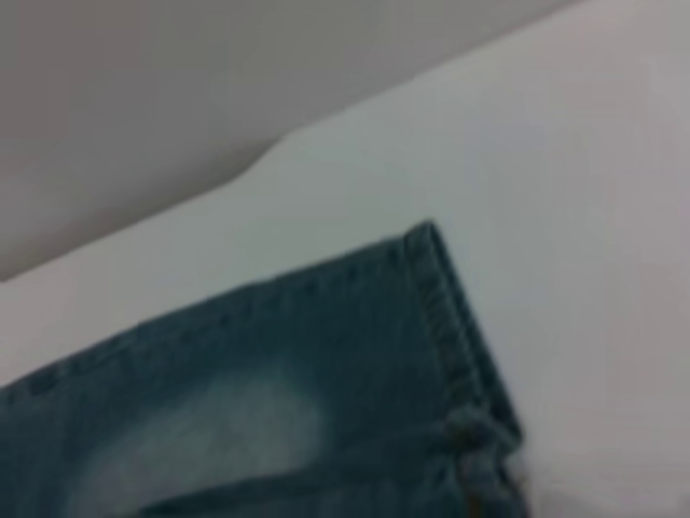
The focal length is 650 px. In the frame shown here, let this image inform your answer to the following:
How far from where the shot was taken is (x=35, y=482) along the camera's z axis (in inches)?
16.43

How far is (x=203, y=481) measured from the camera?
0.353 metres

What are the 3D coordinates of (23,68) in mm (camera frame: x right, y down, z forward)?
(-214, -125, 429)

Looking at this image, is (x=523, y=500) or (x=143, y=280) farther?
(x=143, y=280)

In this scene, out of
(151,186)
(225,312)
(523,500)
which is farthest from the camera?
(151,186)

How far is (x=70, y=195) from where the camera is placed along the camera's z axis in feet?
1.750

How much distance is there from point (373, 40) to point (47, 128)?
241 millimetres

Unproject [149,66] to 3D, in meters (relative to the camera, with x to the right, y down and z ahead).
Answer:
(-0.135, -0.129, 0.438)

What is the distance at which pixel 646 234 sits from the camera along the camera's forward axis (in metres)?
0.310

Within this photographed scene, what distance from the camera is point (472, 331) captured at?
0.319 metres

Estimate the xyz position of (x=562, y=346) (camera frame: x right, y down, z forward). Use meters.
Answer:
(0.096, 0.039, 0.299)

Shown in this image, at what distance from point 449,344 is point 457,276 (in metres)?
0.039

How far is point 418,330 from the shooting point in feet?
1.100

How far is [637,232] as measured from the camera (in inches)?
12.30

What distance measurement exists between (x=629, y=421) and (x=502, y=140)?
182 millimetres

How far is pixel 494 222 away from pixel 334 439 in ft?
0.467

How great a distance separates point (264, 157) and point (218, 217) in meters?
0.058

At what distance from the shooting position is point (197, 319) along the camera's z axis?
421mm

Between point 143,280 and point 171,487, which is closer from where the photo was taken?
point 171,487

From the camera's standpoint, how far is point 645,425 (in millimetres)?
265

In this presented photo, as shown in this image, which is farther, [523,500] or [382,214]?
[382,214]

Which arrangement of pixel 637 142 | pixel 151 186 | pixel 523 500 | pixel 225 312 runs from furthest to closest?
pixel 151 186, pixel 225 312, pixel 637 142, pixel 523 500

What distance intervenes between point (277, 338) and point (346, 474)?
0.340 ft
